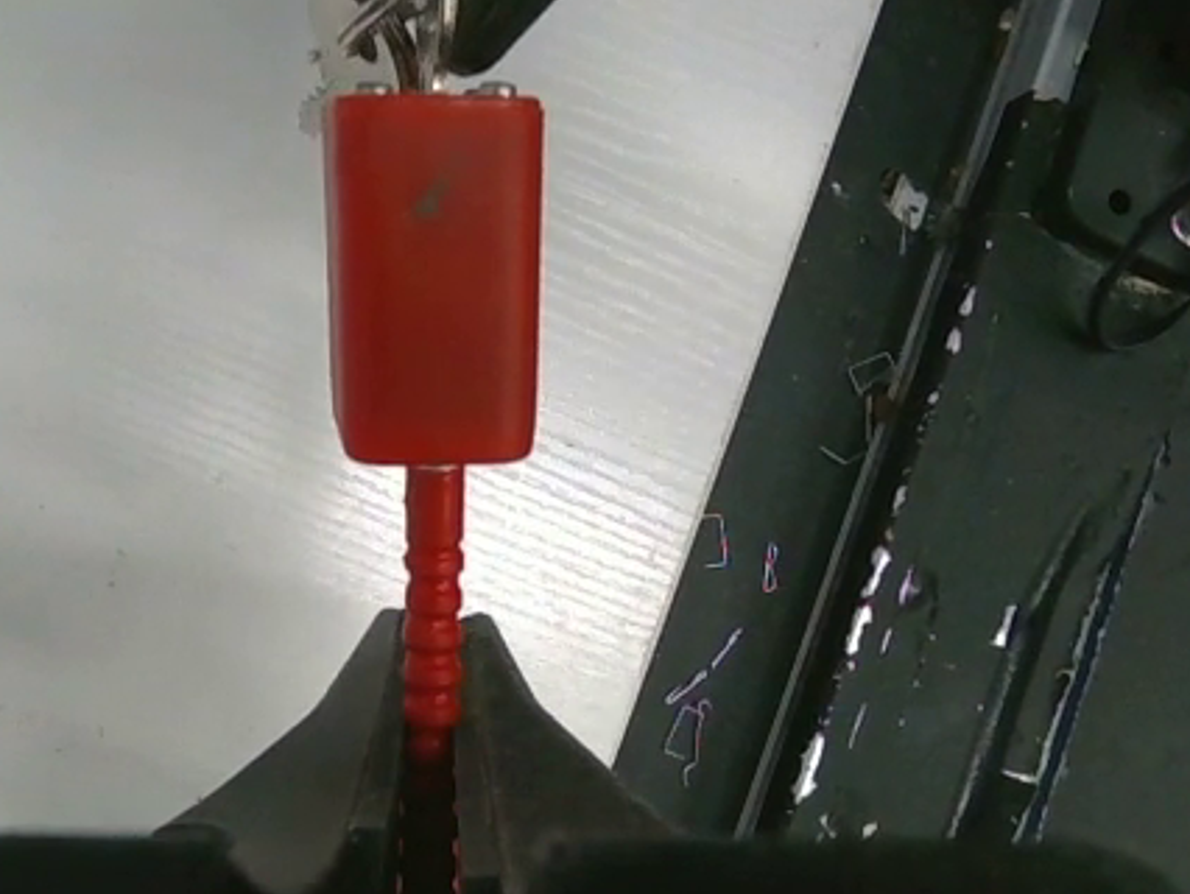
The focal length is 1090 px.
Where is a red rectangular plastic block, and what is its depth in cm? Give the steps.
Location: (434, 174)
Edges: (434, 96), (434, 462)
Span in the image = 462 - 96 = 366 px
Real span ≈ 3.0 cm
Distance from the camera = focal length × real span / span in the image = 1090 × 3.0 / 366 = 8.9 cm
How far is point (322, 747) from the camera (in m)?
0.095
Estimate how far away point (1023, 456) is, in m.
0.265
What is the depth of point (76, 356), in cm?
23.2
